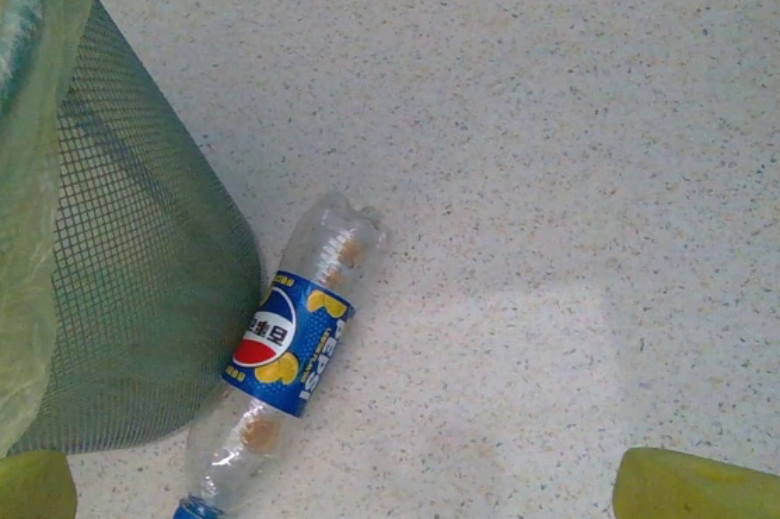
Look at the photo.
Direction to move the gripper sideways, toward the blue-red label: left.
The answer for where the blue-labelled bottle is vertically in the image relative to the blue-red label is up.
